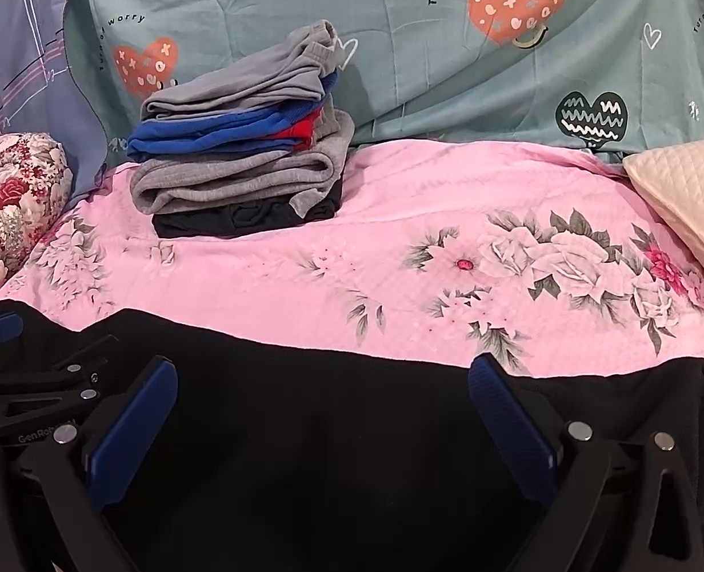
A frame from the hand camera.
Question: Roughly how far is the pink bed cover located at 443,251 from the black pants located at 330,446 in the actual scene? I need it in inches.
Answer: 8.4 in

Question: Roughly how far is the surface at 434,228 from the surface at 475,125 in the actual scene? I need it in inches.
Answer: 9.2 in

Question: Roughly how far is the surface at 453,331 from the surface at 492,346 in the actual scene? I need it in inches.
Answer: 1.3 in

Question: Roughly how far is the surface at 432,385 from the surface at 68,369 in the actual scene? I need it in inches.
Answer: 8.2 in

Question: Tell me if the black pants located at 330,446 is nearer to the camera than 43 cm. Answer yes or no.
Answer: Yes

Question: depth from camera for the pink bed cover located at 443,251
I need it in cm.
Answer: 33.0 cm

